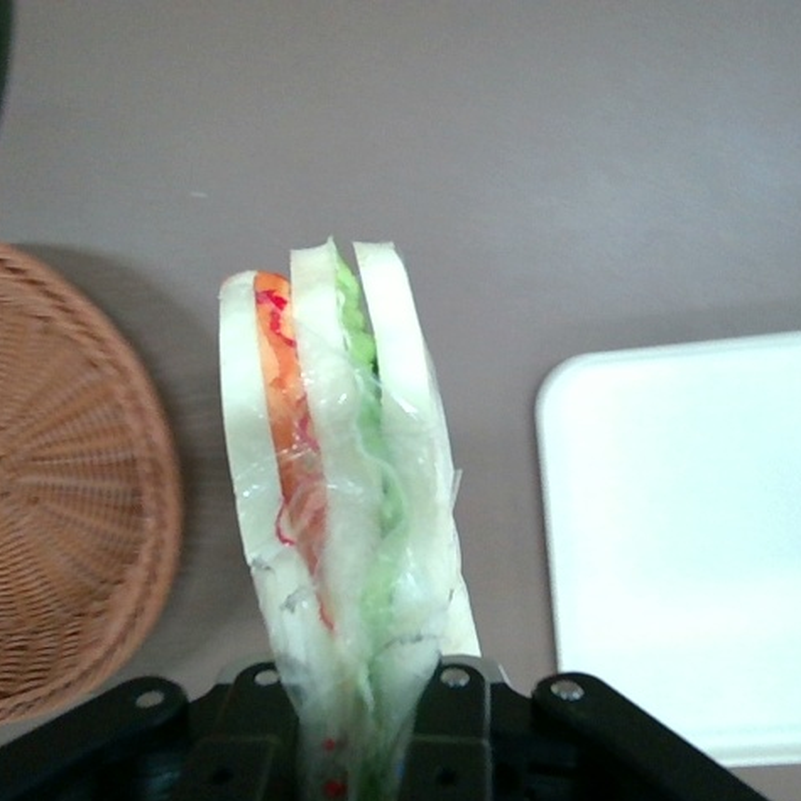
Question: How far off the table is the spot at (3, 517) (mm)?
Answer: 16 millimetres

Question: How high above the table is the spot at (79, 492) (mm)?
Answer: 16 millimetres

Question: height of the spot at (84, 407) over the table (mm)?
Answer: 17 millimetres

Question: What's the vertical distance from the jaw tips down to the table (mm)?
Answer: 240 millimetres

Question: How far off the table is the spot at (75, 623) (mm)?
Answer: 16 millimetres

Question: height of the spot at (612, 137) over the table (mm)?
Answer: 0 millimetres

